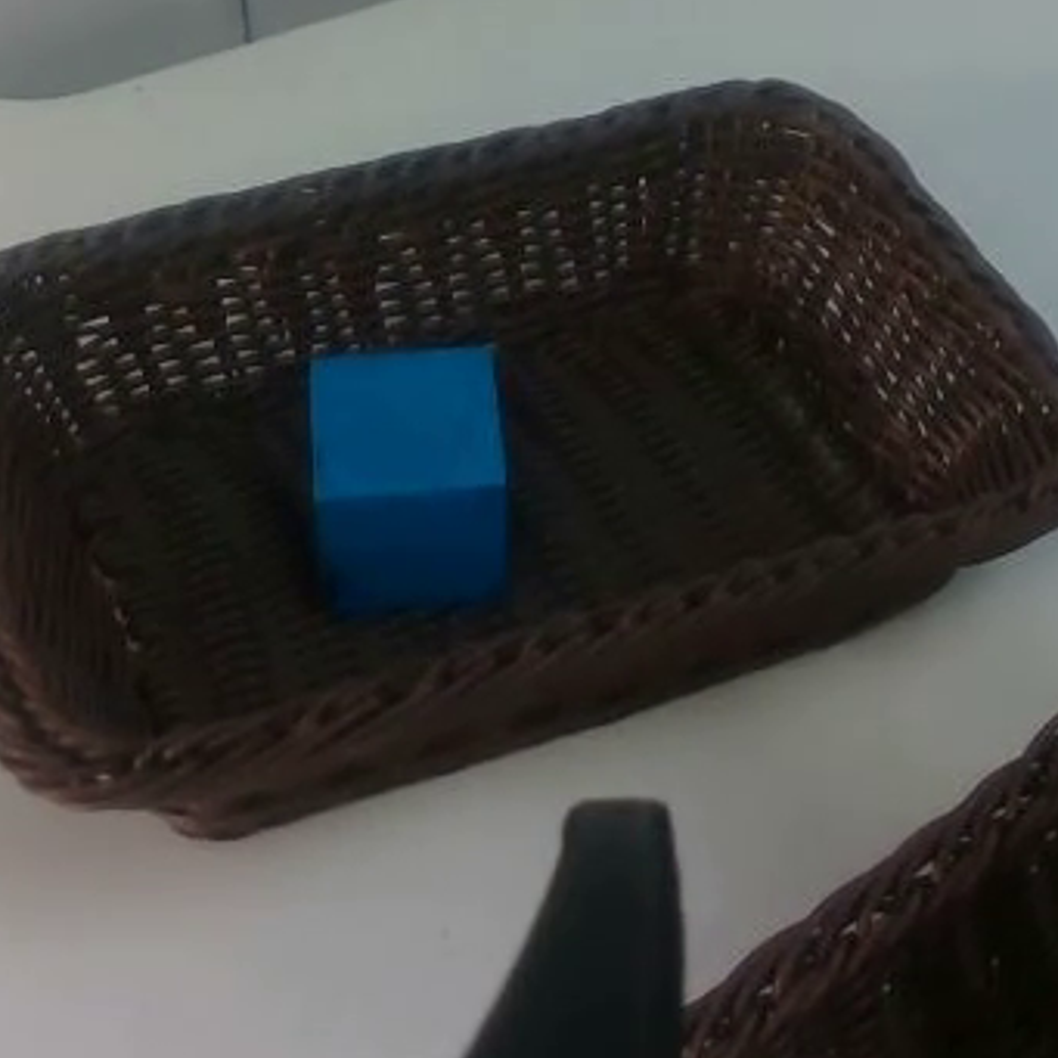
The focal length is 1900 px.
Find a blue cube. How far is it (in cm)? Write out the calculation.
Pixel: (401, 420)
Endpoints: (401, 351), (416, 605)
Size in pixels = √((416 - 401)² + (605 - 351)²) = 254 px
Actual size ≈ 6.9 cm
Distance from the camera = focal length × actual size / size in pixels = 1900 × 6.9 / 254 = 51.6 cm
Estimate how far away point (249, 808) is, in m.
0.467
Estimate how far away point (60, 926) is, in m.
0.469
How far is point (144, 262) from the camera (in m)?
0.544
